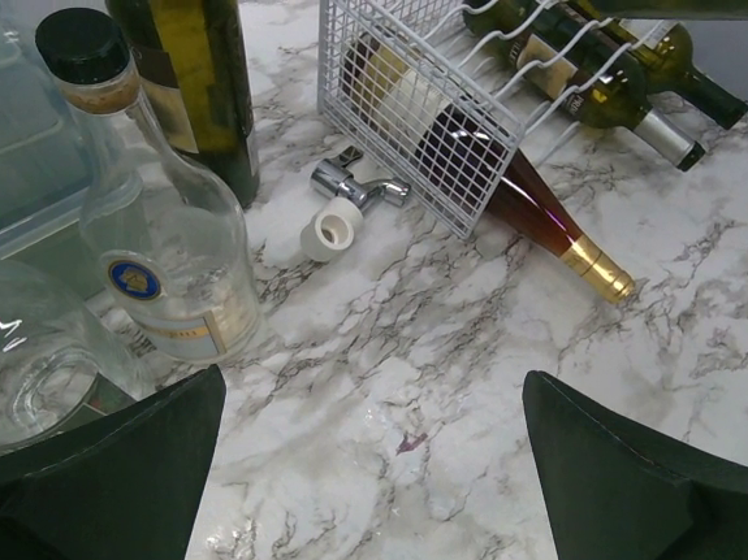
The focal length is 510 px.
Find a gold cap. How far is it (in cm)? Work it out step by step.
Position in the image: (587, 259)
Edge pixels: (572, 246), (626, 296)
Span in pixels = sqrt((626 - 572)^2 + (296 - 246)^2) = 74 px
True span: about 6.2 cm
Depth = focal length * true span / span in pixels = 510 * 6.2 / 74 = 42.7 cm
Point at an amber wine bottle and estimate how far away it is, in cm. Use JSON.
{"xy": [436, 130], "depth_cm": 43.2}
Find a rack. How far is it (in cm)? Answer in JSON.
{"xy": [439, 61], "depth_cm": 35.8}
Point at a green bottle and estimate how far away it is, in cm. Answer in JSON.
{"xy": [615, 103], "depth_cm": 50.6}
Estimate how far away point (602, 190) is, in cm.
52.9
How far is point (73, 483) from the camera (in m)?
0.08
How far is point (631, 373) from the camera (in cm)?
44.9
